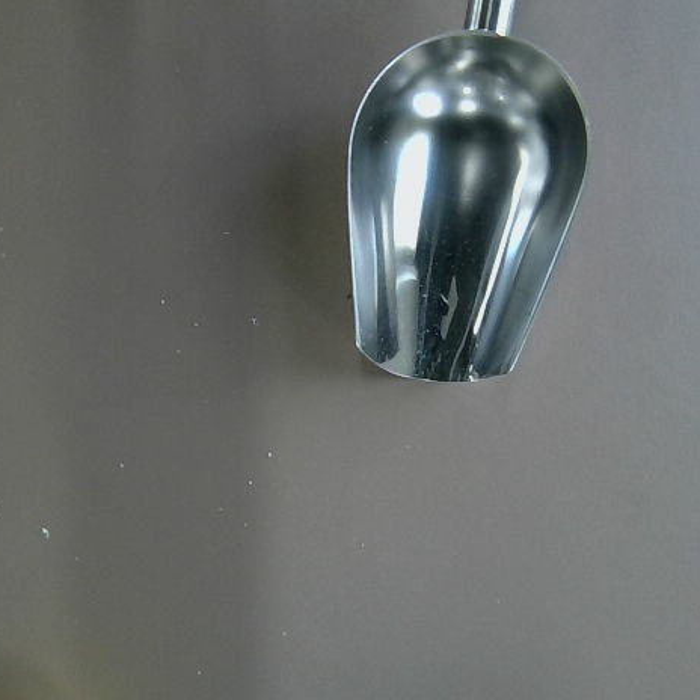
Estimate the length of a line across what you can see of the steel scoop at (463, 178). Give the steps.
Real size ≈ 9.5 cm
Endpoints: (347, 178), (583, 178)
Size in the image = 583 - 347 = 236 px
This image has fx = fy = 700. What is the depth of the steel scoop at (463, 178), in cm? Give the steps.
Distance = focal length * real size / size in the image = 700 * 9.5 / 236 = 28.2 cm
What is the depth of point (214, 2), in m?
0.317
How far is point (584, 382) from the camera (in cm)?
32.3
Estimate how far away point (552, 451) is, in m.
0.325
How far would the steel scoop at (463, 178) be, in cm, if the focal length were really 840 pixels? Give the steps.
Distance = focal length * real size / size in the image = 840 * 9.5 / 236 = 33.8 cm
